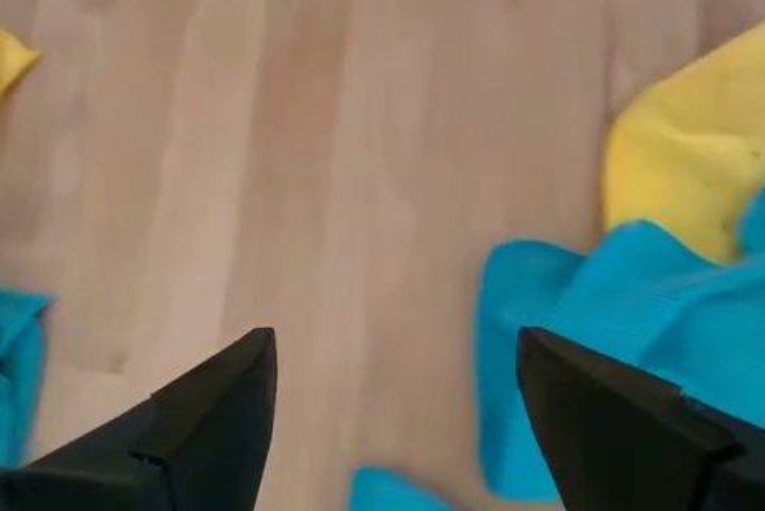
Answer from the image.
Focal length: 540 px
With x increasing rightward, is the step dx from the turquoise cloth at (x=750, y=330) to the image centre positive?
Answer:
no
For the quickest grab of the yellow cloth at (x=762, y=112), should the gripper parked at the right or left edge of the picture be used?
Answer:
right
